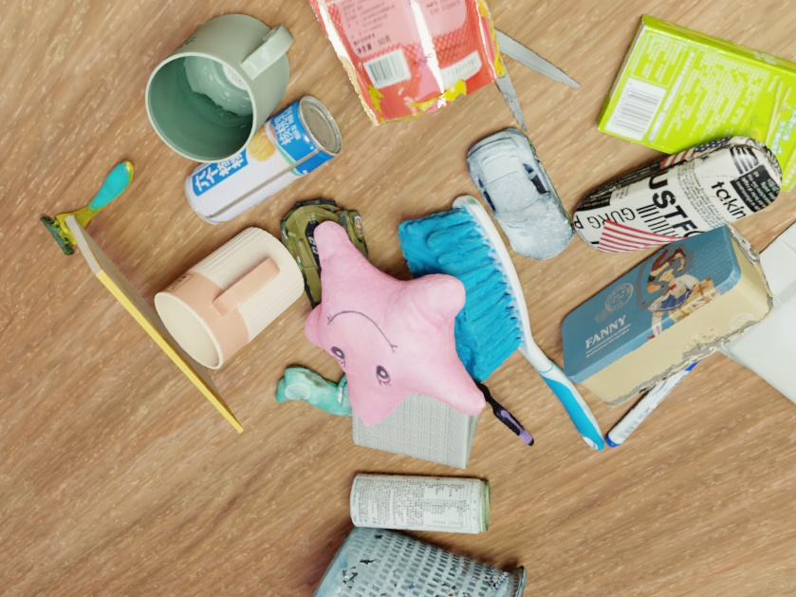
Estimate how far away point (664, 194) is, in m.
0.642
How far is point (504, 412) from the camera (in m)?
0.809
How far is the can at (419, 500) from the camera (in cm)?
93.8
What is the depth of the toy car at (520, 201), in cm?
71.3
